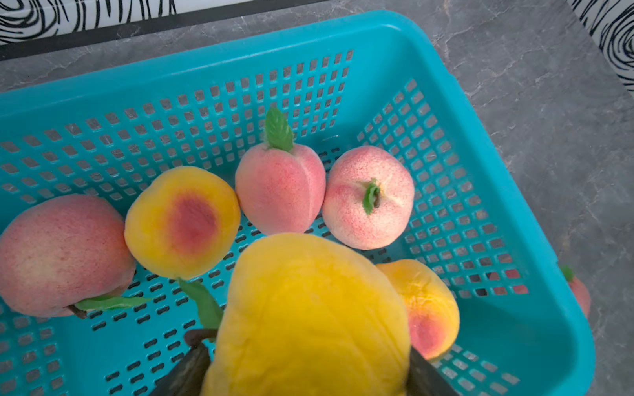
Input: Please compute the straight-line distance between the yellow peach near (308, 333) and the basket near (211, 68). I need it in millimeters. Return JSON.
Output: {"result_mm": 154}
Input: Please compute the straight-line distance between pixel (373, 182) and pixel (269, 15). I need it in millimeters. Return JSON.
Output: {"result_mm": 242}
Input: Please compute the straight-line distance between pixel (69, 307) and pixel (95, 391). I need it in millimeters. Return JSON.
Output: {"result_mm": 73}
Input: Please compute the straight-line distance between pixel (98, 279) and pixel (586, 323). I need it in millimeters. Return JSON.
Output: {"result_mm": 301}
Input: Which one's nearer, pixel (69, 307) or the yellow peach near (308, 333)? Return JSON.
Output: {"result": "yellow peach near (308, 333)"}
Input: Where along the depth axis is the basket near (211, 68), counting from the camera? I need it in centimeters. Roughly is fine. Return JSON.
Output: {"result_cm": 16}
